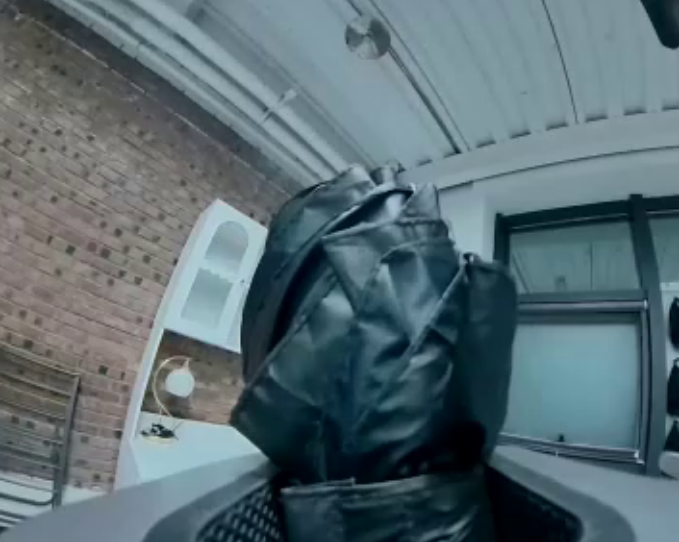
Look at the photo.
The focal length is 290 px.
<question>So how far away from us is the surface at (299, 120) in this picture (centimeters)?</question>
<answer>The surface at (299, 120) sits about 170 cm away.</answer>
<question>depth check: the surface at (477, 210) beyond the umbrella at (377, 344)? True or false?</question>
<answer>true</answer>
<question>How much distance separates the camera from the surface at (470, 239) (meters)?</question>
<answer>Roughly 1.75 m from the viewpoint.</answer>
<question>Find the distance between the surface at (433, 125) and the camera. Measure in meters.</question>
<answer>1.89 m.</answer>
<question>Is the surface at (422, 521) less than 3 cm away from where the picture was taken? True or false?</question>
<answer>false</answer>
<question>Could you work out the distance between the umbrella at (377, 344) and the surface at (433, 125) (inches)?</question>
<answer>Estimated: 86 in.</answer>
